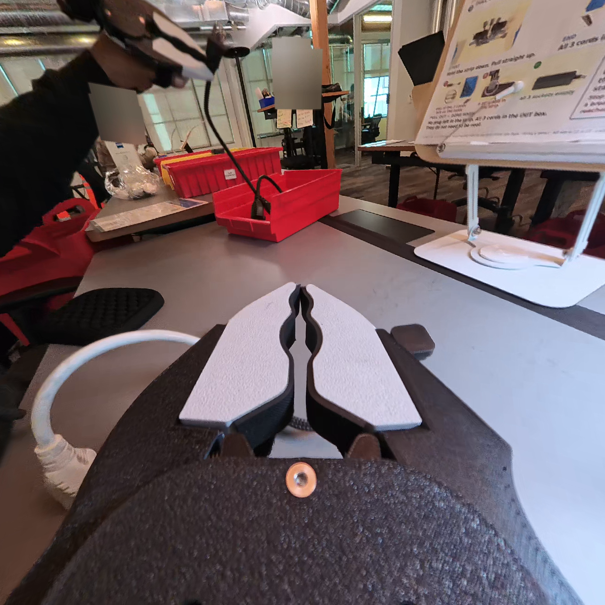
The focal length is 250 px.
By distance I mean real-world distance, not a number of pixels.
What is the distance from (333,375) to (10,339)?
45.60 inches

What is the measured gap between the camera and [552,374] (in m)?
0.233

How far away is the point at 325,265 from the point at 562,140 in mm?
321

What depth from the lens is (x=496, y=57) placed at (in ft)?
1.040

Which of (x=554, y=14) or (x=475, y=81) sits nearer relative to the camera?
(x=554, y=14)

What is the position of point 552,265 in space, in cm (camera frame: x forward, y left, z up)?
(36.1, -35.6, 5.2)

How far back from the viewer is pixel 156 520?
44 millimetres

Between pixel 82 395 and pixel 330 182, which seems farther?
pixel 330 182

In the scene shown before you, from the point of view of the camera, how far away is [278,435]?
219 mm

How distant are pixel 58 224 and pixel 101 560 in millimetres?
1315

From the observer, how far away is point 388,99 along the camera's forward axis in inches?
175.71

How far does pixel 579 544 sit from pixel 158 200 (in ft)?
3.864

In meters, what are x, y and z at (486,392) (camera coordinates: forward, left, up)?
(0.227, -0.164, -0.080)

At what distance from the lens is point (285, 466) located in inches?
2.02

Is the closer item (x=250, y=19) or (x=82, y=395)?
(x=82, y=395)

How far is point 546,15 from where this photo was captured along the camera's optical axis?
277 mm

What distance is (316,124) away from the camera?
123.01 inches

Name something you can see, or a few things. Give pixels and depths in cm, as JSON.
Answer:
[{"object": "grey counter", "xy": [458, 360], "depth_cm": 25.8}, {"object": "red bin", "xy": [294, 209], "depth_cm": 58.5}]
